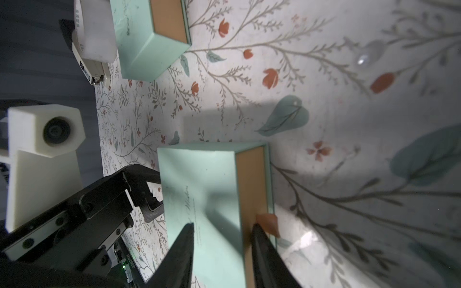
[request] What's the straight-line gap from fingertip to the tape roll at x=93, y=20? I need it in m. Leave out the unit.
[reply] 0.342
